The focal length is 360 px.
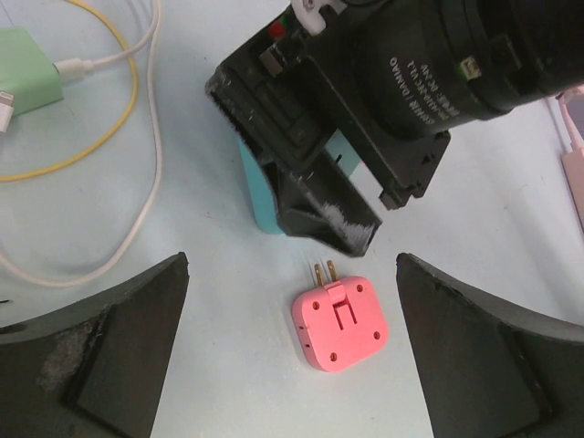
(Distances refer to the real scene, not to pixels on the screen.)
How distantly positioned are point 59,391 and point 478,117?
0.466 feet

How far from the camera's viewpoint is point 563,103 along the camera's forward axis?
0.525 metres

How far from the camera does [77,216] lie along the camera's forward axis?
21.1cm

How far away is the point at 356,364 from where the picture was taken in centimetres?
26.1

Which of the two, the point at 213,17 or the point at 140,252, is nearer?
the point at 140,252

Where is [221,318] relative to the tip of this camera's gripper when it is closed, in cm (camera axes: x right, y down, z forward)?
(-4.6, 4.4, 8.0)

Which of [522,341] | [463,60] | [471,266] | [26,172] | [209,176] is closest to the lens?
[522,341]

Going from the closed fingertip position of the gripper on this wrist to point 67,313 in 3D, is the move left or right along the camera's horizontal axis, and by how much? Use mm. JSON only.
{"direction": "left", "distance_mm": 55}

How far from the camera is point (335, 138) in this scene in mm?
159

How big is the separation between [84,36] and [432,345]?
29.1 centimetres

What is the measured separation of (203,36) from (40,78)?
13.7 cm

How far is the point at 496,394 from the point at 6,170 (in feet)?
0.833

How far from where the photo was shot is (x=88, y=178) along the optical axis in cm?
22.1

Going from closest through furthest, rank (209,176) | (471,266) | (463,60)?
(463,60), (209,176), (471,266)

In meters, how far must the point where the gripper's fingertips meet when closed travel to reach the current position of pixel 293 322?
0.114

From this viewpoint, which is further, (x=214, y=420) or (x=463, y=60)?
(x=214, y=420)

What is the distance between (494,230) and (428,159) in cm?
26.5

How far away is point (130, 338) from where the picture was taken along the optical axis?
10.0cm

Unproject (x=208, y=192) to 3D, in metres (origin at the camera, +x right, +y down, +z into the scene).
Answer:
(-0.061, -0.021, 0.253)

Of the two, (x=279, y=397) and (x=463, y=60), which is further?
(x=279, y=397)

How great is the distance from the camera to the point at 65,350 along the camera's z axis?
0.238 feet

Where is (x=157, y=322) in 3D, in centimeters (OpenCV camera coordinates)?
(-4.6, 3.4, 11.9)

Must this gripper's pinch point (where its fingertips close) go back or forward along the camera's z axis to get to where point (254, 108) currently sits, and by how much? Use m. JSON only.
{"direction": "back", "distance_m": 0.021}

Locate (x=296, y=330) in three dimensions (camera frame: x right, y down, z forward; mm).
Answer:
(1, 76, 249)

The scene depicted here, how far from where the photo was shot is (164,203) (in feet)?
0.777

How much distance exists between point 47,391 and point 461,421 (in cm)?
9.6

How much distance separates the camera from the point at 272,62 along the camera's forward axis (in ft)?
0.422
